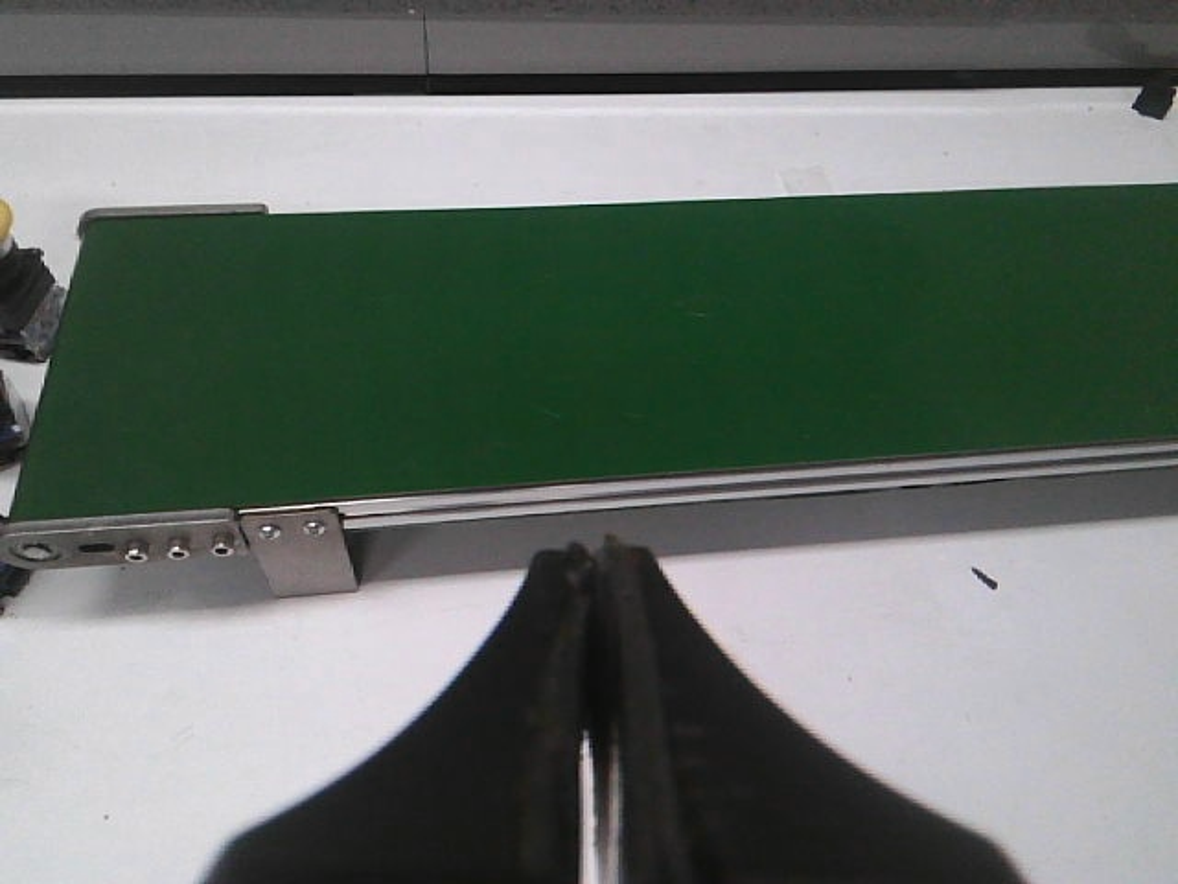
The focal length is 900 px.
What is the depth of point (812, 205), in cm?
43.4
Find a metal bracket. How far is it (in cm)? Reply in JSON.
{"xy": [300, 547], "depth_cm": 33.8}
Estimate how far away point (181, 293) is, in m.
0.373
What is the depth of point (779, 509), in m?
0.418
